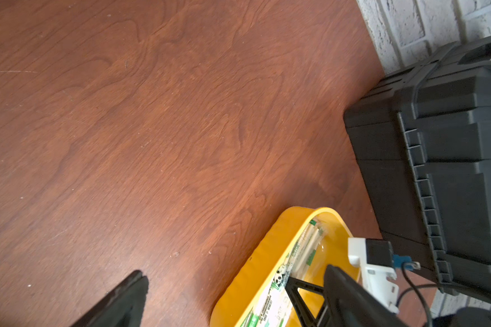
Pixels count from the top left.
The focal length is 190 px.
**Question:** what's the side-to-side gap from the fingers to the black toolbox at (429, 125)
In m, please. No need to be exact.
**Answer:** Right 0.26 meters

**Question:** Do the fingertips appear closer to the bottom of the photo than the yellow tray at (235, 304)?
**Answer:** No

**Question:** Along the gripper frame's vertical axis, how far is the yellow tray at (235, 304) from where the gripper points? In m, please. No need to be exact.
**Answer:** Down 0.16 meters

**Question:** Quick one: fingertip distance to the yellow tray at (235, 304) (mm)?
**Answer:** 176 millimeters

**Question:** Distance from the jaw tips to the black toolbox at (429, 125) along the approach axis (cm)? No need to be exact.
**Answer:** 19 centimeters

